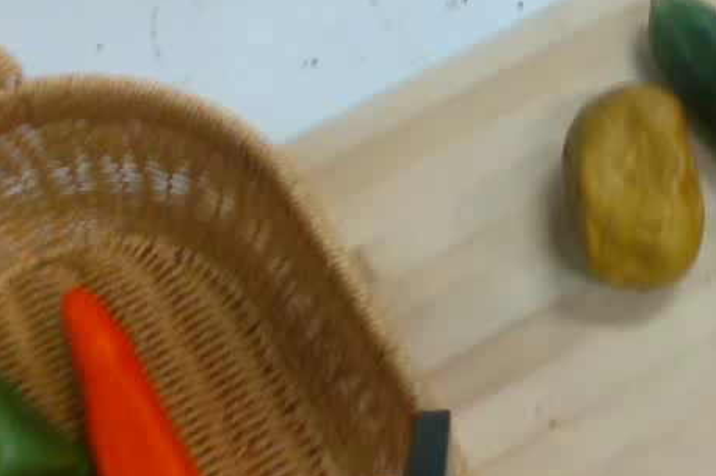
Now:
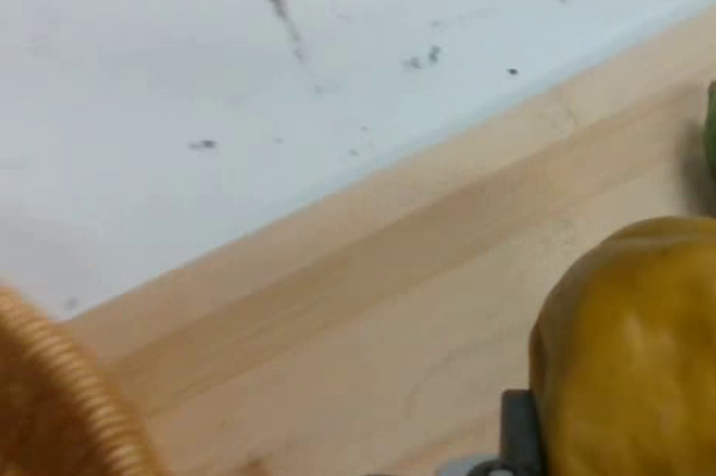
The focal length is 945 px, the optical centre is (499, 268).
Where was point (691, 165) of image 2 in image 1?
[641, 53]
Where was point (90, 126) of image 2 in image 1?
[237, 52]
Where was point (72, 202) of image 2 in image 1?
[229, 100]
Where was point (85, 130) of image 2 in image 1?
[234, 55]
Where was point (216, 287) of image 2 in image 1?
[328, 147]
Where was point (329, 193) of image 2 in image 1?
[399, 86]
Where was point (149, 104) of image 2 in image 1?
[275, 36]
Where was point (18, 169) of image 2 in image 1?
[191, 82]
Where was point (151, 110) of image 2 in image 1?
[277, 40]
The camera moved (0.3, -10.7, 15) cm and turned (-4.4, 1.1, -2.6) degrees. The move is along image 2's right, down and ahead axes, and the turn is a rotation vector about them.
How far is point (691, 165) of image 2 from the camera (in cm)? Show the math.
In image 1: (641, 53)
Lens distortion: small
Corrected for the turn = (641, 53) rotated by (4.4, -1.1, 2.6) degrees = (637, -18)
Shift in y = -18 - 165 = -183 px
Pixels from centre = -18 - 268 = -286 px
Depth = (focal length × move down - pixels from centre × move ahead) / shift = (945 × (-10.7) - (-286) × 15) / (-183) = (-10111.5 - (-4290)) / (-183) = -5821.5 / (-183) = 31.8 cm
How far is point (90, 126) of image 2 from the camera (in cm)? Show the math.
In image 1: (237, 52)
Lens distortion: small
Corrected for the turn = (237, 52) rotated by (4.4, -1.1, 2.6) degrees = (224, -40)
Shift in y = -40 - 126 = -166 px
Pixels from centre = -40 - 268 = -308 px
Depth = (focal length × move down - pixels from centre × move ahead) / shift = (945 × (-10.7) - (-308) × 15) / (-166) = (-10111.5 - (-4620)) / (-166) = -5491.5 / (-166) = 33.1 cm
